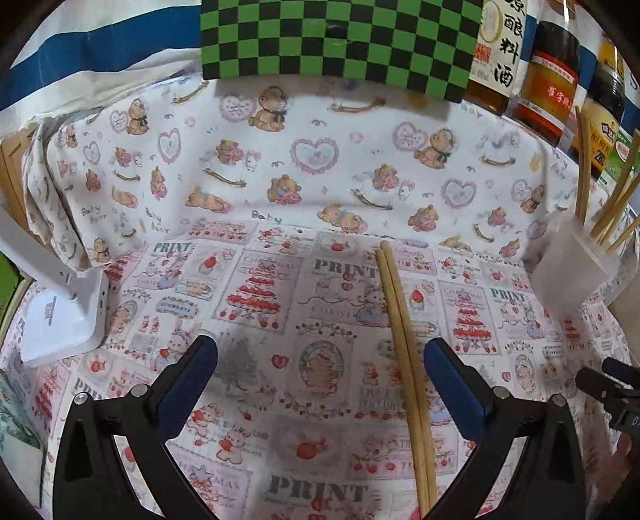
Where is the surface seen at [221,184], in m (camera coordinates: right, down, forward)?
(-0.086, -0.073, 0.198)

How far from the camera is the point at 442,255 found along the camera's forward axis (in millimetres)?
224

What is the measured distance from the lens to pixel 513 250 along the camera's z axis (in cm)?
22.5

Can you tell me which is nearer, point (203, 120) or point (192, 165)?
point (203, 120)

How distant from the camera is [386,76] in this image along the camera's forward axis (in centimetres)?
11.0

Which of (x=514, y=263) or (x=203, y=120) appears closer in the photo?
(x=203, y=120)

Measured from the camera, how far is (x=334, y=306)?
176 mm

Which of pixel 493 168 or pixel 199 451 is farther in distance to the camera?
pixel 493 168

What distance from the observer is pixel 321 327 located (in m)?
0.163

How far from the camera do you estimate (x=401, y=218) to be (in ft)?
0.714

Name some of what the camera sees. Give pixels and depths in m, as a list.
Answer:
- printed tabletop cloth (256, 288): 0.181 m

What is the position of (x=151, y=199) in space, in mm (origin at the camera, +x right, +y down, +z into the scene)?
(-171, -70, 204)

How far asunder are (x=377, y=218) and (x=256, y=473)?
0.219 meters

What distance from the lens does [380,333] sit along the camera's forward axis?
0.163 meters

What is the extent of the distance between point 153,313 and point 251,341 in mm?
88

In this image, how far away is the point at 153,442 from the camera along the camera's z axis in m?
0.042

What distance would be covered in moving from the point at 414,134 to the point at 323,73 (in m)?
0.082

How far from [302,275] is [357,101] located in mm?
138
